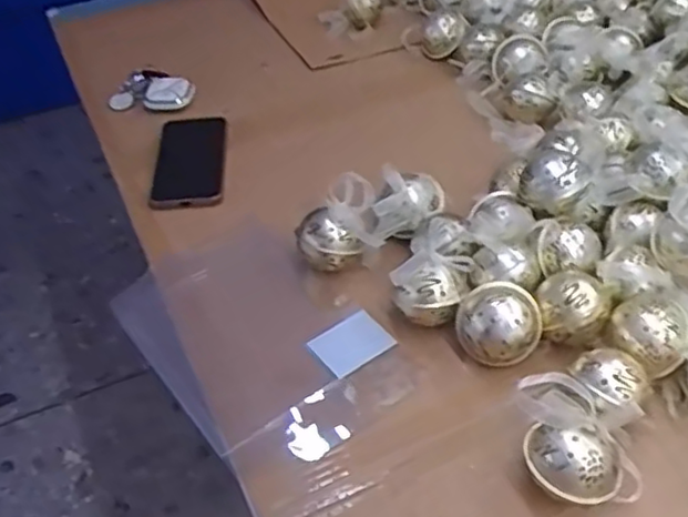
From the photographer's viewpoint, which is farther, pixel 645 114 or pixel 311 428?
pixel 645 114

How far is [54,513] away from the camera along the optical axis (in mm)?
1346

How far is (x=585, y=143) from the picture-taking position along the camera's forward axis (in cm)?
67.6

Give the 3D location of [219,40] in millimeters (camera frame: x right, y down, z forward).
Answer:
(-173, -303, 1005)

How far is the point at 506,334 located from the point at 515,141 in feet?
0.839

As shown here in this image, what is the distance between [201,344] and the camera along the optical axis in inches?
24.81

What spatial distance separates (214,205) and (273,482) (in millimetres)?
312

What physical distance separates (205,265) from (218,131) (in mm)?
209

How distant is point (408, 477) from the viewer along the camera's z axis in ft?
1.588

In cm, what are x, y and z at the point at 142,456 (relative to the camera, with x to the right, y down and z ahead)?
(-40.3, 39.5, 144.2)

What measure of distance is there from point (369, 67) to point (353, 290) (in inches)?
15.69

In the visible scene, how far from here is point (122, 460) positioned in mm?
1435

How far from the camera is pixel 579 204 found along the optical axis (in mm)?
602

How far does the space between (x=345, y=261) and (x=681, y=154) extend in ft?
0.960

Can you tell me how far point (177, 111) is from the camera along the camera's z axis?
32.61 inches

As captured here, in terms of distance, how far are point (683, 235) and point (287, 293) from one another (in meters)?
0.327

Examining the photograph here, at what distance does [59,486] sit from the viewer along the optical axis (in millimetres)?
1388

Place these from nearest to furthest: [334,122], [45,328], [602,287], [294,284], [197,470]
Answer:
1. [602,287]
2. [294,284]
3. [334,122]
4. [197,470]
5. [45,328]

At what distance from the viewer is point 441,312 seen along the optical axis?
1.813 ft

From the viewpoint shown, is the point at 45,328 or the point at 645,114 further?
the point at 45,328

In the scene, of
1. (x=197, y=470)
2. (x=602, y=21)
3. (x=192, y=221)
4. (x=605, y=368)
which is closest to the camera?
(x=605, y=368)

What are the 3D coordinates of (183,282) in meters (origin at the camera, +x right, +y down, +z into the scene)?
(-0.140, 0.021, 0.628)

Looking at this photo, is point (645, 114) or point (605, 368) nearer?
point (605, 368)
